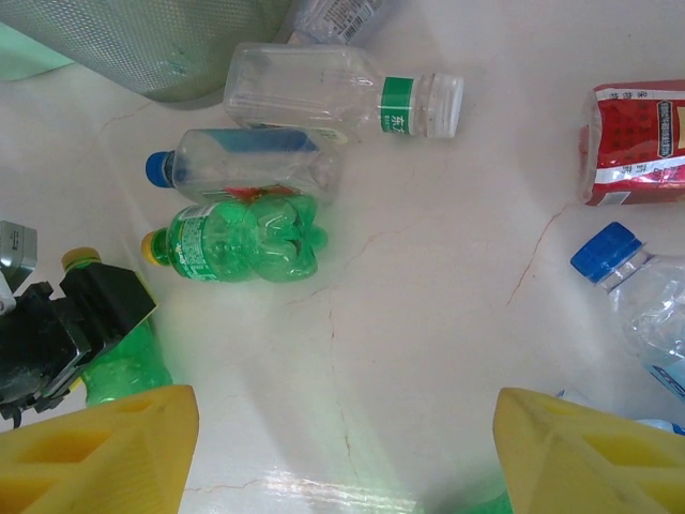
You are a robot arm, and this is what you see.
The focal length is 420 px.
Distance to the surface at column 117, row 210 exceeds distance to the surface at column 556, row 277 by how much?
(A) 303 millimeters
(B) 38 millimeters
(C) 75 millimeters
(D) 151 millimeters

D

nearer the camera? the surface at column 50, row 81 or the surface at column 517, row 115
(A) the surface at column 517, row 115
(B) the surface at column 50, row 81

A

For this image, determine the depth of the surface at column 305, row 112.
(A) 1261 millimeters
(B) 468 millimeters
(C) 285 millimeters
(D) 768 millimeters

C

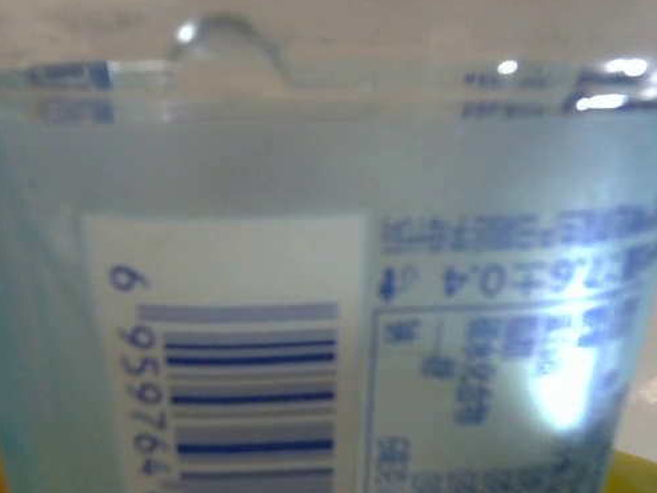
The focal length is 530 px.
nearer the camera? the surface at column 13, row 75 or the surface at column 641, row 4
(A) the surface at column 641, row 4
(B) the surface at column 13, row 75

A

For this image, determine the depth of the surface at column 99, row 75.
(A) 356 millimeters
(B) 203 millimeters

B

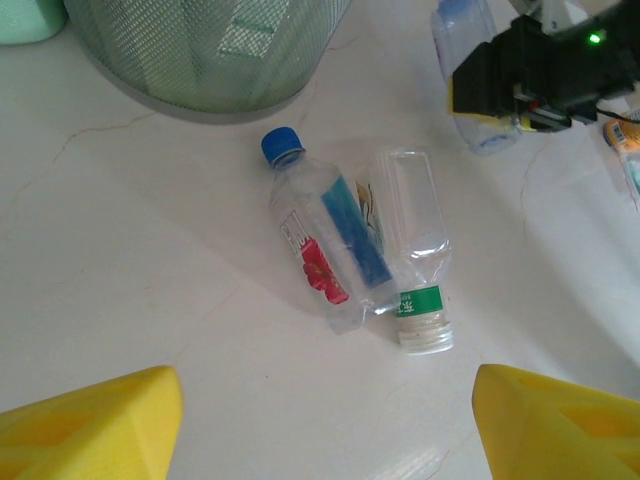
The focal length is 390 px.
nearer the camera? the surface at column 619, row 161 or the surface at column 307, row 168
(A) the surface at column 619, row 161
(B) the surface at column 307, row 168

B

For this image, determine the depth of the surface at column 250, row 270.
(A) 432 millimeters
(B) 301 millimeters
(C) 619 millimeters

B

